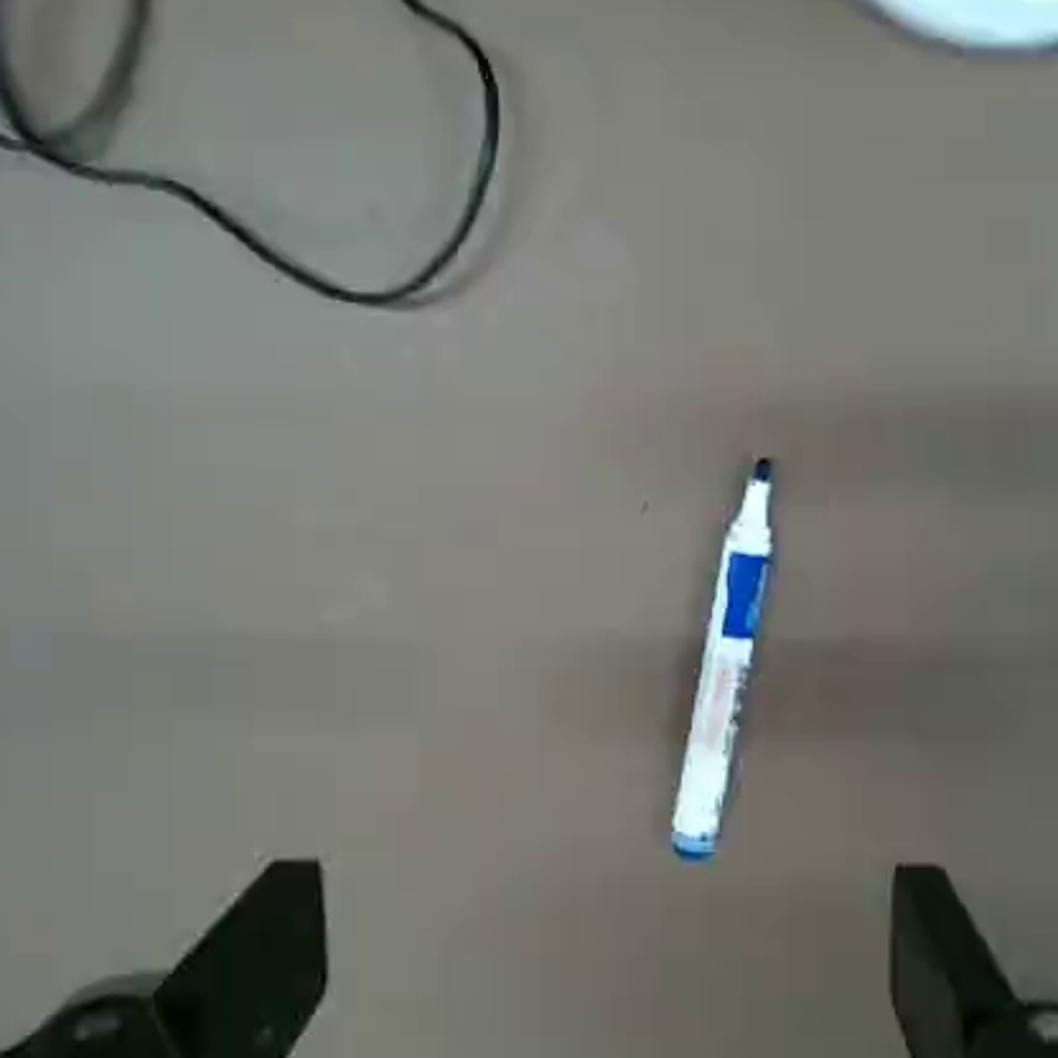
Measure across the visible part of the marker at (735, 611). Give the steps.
Actual size ≈ 13.7 cm
Edges: (690, 858), (764, 458)
Apparent size = √((764 - 690)² + (858 - 458)²) = 407 px
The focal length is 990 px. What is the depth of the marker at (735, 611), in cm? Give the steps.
Distance from the camera = focal length · actual size / apparent size = 990 · 13.7 / 407 = 33.3 cm
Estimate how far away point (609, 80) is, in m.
0.297
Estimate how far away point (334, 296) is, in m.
0.310
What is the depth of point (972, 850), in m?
0.341
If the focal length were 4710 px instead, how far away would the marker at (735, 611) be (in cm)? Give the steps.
Distance from the camera = focal length · actual size / apparent size = 4710 · 13.7 / 407 = 158.5 cm
